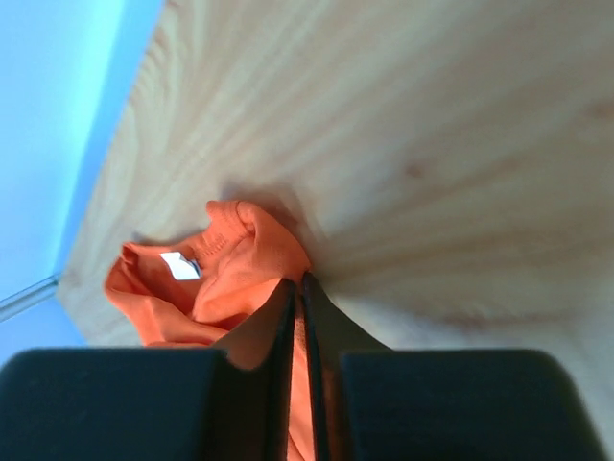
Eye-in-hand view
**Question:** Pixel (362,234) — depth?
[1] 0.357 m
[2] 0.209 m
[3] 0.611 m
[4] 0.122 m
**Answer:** [4]

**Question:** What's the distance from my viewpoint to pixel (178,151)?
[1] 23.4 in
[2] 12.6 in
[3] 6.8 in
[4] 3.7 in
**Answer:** [3]

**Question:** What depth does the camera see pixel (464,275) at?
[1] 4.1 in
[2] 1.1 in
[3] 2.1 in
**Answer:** [1]

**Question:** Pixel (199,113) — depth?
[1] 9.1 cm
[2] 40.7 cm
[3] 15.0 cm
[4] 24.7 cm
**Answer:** [3]

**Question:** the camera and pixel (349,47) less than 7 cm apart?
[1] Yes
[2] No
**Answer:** [2]

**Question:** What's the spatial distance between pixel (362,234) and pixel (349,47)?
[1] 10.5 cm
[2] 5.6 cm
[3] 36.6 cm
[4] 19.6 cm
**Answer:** [2]

